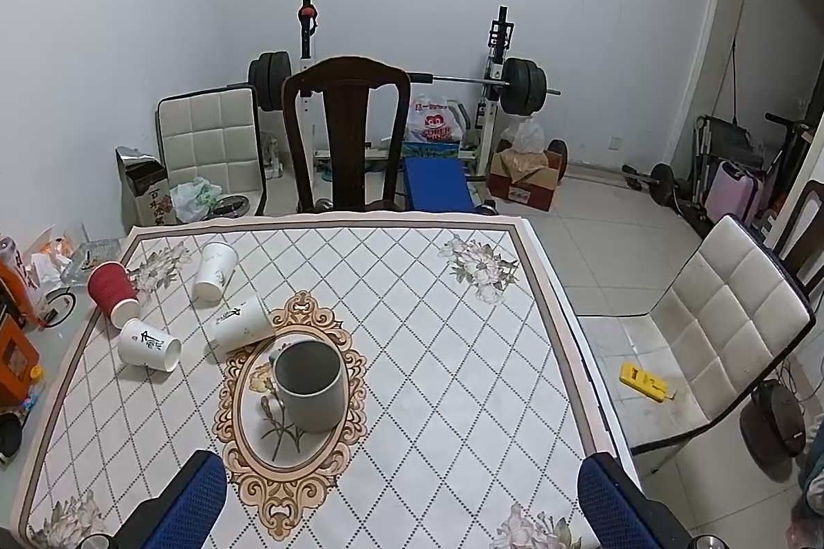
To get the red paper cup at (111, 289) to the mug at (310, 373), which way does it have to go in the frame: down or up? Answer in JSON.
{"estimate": "down"}
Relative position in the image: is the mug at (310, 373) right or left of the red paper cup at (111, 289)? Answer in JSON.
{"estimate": "right"}
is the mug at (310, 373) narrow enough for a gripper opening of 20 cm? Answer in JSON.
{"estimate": true}
